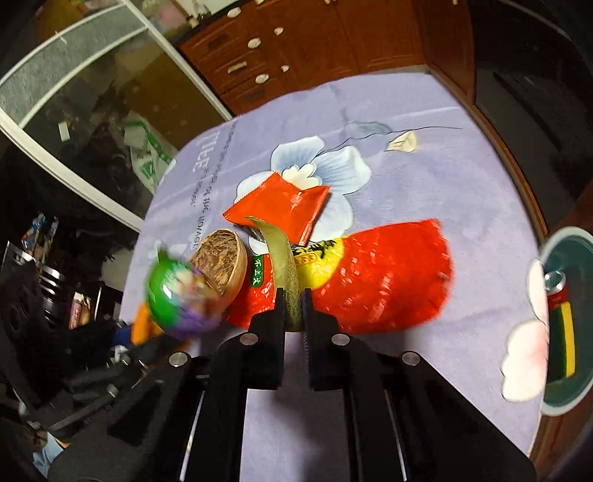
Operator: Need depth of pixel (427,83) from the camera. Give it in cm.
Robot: 24.0cm, roughly.
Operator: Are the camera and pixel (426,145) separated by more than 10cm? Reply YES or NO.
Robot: YES
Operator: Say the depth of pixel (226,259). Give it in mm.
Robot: Its depth is about 231mm.
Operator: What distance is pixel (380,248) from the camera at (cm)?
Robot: Maybe 16.5cm.
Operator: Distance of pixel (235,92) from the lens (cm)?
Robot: Depth: 113.2cm.
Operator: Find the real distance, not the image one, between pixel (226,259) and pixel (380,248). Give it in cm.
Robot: Roughly 15.3cm in a straight line.
